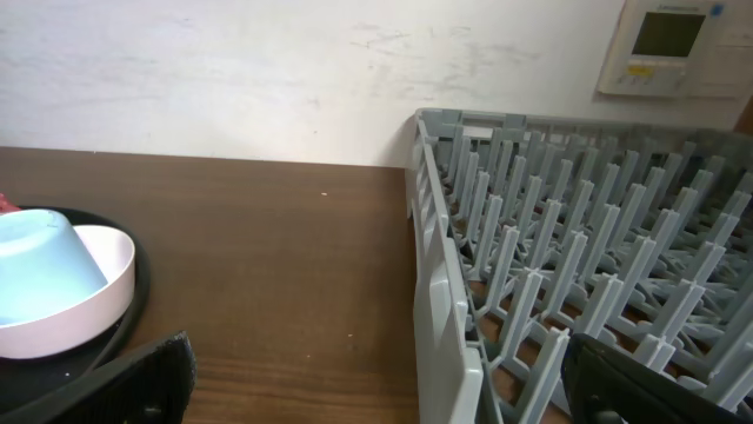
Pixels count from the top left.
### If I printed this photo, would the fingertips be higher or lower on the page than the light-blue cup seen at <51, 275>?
In the photo, the fingertips appear lower than the light-blue cup seen at <51, 275>.

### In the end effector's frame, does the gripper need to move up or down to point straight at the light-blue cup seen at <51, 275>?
For pointing at the light-blue cup seen at <51, 275>, the required vertical shift in the gripper's own frame is down.

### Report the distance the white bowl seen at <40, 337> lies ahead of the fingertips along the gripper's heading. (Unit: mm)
127 millimeters from the fingertips.

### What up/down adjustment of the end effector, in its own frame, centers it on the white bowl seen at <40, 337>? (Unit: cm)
In the gripper's frame, the vertical correction needed to align with the white bowl seen at <40, 337> is 11.6 centimeters down.

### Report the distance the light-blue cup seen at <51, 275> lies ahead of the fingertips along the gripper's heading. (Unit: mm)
149 millimeters from the fingertips.

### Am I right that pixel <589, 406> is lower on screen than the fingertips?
Yes.

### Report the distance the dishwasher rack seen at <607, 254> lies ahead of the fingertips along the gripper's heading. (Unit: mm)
279 millimeters from the fingertips.

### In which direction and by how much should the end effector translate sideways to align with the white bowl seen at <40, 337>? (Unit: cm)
Roughly 22.9 centimeters to the left for the white bowl seen at <40, 337>.

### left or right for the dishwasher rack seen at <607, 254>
Going by the photo, right.

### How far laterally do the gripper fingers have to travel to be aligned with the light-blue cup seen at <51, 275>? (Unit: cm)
Roughly 22.6 centimeters to the left.

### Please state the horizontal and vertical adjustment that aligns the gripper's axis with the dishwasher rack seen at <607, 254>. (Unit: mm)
In the tool frame, pointing the fingers straight at the dishwasher rack seen at <607, 254> calls for a shift of 249 millimeters to the right and 140 millimeters down.

